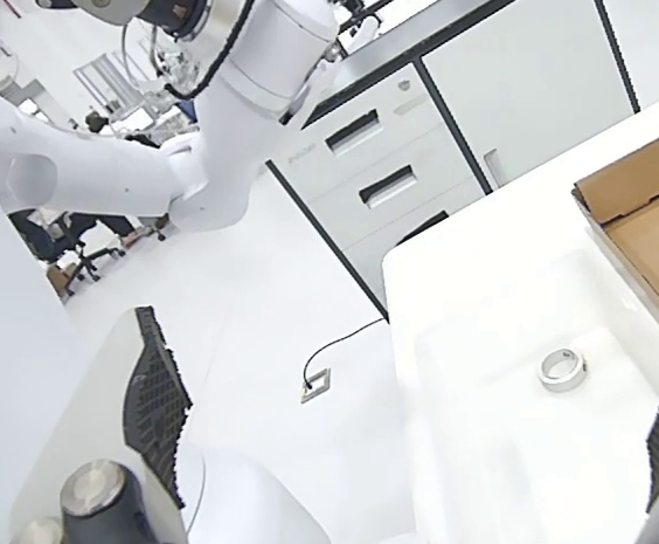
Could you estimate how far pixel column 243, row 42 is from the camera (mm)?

Roughly 513 mm from the viewpoint.

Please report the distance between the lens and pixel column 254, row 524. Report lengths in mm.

Approximately 515 mm.

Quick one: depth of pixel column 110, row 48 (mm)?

Approximately 6690 mm.

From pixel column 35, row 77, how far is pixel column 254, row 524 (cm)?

Just about 741.5 cm.

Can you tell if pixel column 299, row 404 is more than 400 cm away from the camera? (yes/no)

no

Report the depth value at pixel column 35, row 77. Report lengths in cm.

Its depth is about 683.5 cm.

